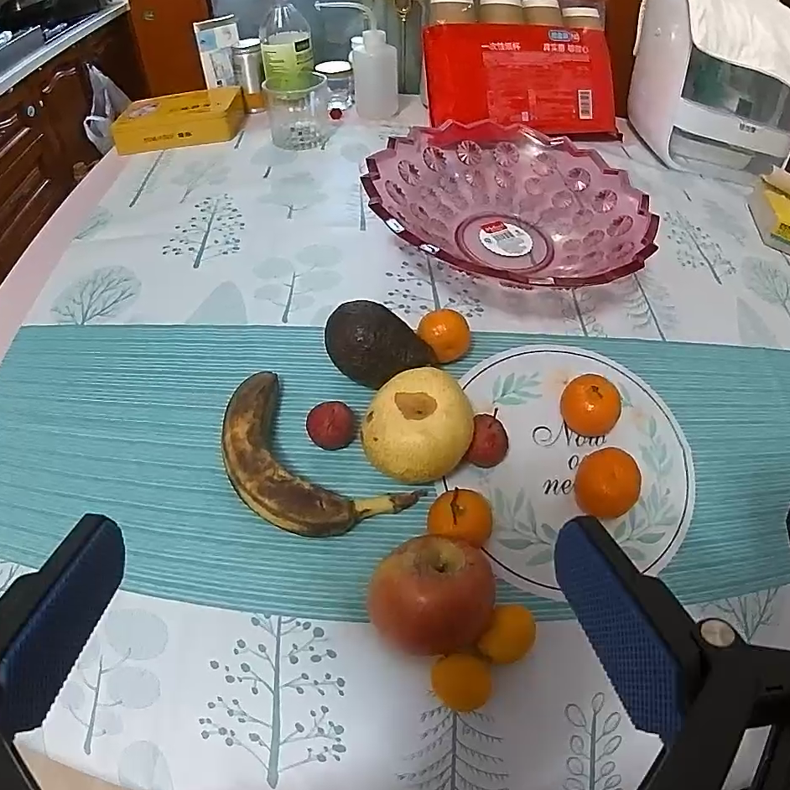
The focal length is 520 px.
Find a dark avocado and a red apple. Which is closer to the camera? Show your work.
Dark avocado: at (375, 343), depth ≈ 34.7 cm
Red apple: at (431, 595), depth ≈ 23.3 cm
Depths: 23.3 < 34.7
Closer to the camera: red apple
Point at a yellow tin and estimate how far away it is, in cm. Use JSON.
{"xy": [179, 121], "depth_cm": 63.1}
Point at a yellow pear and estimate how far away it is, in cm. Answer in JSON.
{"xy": [418, 424], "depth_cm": 29.4}
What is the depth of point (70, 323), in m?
0.451
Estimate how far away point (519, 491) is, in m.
0.321
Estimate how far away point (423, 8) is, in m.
0.515
